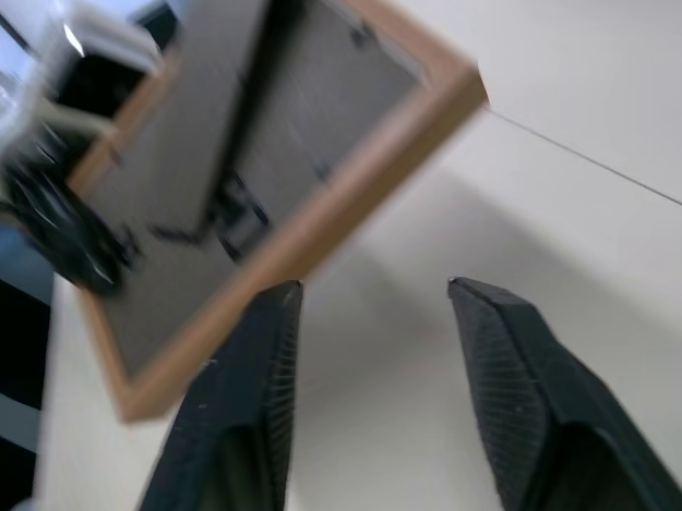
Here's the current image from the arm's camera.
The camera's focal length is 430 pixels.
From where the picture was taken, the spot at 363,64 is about 13.1 cm away.
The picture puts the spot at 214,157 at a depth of 14.7 cm.
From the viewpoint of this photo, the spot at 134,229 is 17.2 cm away.
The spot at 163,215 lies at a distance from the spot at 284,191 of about 5.7 cm.
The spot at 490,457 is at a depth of 7.9 cm.
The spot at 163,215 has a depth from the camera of 16.2 cm.
